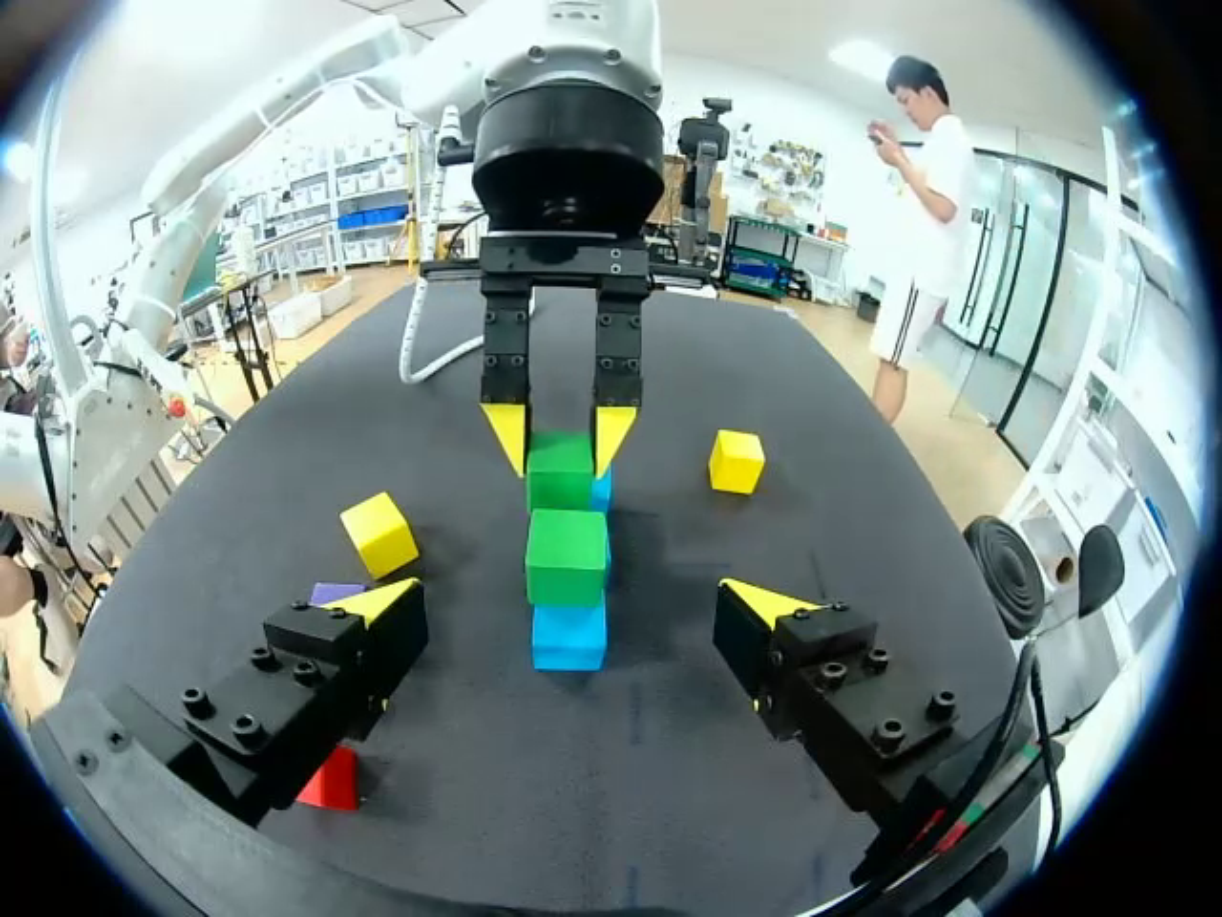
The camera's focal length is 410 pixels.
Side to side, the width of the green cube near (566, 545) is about 30 mm.
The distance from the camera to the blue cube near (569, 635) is 151 mm.
